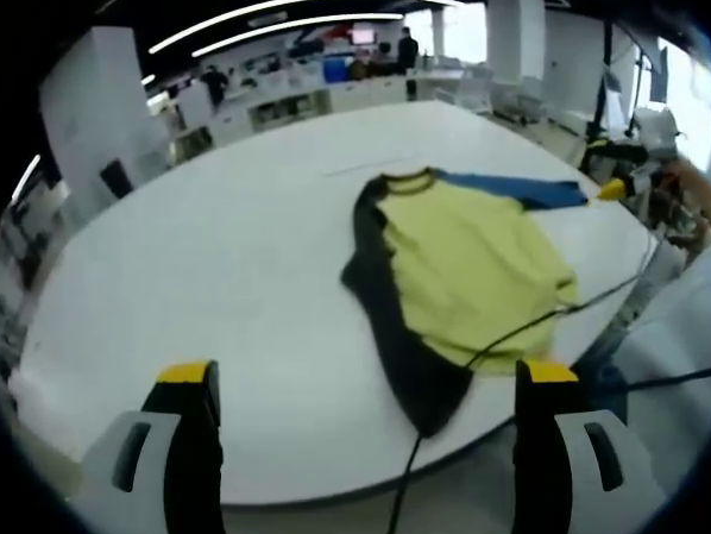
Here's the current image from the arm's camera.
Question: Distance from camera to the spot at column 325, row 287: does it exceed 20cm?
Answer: Yes.

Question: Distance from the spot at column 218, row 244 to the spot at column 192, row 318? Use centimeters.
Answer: 16.8

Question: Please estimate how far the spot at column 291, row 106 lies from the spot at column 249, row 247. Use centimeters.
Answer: 445.9

